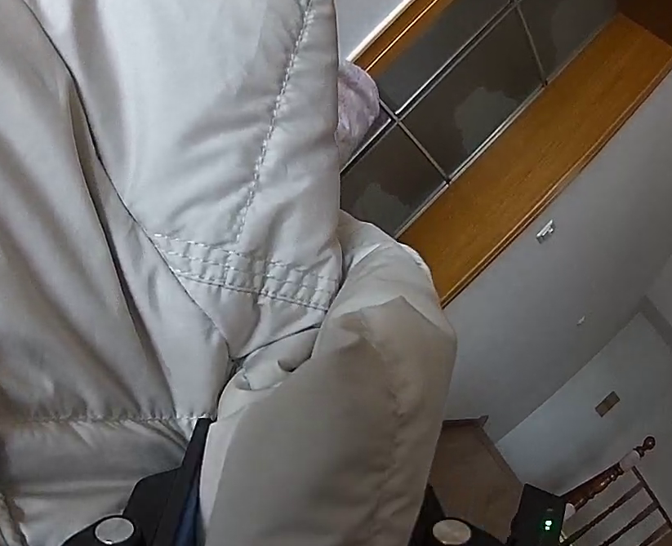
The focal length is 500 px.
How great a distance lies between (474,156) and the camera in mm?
1652

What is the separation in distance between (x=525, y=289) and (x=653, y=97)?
0.934m

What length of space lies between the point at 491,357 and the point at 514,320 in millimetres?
305

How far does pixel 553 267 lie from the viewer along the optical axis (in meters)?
1.971

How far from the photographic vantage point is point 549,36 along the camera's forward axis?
1.380 meters

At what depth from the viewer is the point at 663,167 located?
1.950 metres

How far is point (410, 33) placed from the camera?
2.470ft

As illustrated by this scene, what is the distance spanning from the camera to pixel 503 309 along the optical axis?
6.494 feet

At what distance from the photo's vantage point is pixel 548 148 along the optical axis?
1.522 meters

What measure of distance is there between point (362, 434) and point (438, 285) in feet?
5.200

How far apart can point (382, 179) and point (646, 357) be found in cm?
369.4

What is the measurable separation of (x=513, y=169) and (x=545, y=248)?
0.370m

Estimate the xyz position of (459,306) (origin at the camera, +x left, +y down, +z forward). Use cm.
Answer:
(-42.6, 11.1, 169.9)

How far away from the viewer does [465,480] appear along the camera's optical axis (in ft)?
9.107

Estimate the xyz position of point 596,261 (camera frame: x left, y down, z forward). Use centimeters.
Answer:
(-130.8, -7.7, 228.5)

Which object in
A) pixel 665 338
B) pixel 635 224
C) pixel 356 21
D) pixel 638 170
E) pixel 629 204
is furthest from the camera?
pixel 665 338

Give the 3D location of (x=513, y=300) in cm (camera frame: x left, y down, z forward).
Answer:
(-73.1, 10.5, 198.4)

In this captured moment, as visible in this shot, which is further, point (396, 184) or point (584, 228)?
point (584, 228)

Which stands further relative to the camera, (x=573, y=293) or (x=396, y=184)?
(x=573, y=293)

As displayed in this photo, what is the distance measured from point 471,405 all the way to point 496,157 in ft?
5.981

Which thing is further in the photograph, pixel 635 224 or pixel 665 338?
pixel 665 338

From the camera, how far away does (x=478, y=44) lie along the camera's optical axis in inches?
50.17

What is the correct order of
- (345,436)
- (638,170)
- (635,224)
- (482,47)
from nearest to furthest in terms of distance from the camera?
1. (345,436)
2. (482,47)
3. (638,170)
4. (635,224)
